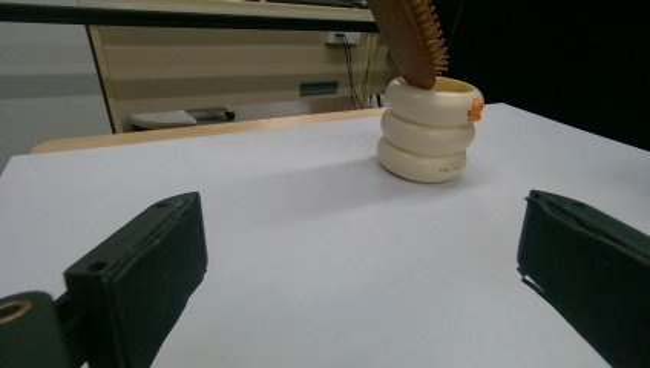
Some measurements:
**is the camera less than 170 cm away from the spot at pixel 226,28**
yes

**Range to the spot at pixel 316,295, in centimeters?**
21.6 cm

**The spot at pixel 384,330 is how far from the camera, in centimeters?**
19.7 cm

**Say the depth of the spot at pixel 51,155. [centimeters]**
35.2 cm

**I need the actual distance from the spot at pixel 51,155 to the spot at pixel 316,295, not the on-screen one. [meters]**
0.334 m

